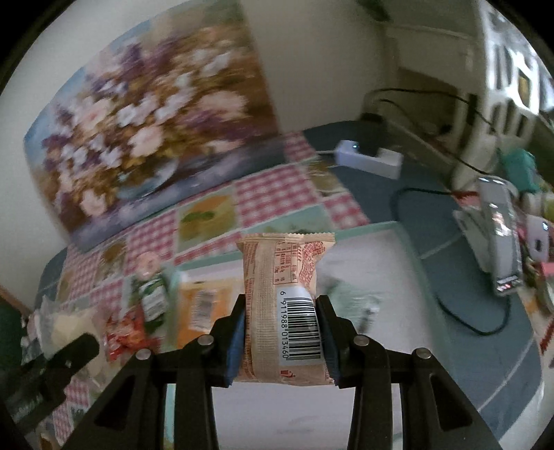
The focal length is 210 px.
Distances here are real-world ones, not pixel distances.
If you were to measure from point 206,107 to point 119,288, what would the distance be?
14.02 inches

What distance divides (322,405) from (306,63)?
581 millimetres

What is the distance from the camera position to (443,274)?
206 millimetres

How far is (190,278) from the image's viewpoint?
265 mm

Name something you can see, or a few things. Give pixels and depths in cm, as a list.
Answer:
- tan snack bar (282, 304): 9.5 cm

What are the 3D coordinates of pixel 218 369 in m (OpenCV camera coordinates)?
(-0.021, 0.043, 0.062)

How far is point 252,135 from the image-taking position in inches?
13.63

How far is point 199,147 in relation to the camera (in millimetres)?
339

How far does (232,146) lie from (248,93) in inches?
4.08

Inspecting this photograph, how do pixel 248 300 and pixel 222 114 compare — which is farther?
pixel 222 114

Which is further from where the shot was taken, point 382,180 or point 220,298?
point 382,180

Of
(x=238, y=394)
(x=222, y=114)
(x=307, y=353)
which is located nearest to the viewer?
(x=307, y=353)

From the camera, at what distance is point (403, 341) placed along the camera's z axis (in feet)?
0.580

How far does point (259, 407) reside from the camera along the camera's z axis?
16.9 cm

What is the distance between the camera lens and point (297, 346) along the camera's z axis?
0.086 meters

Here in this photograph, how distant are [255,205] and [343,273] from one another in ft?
0.583

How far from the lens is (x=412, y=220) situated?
260mm

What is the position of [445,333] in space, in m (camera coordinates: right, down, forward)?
(0.158, 0.085, 0.144)
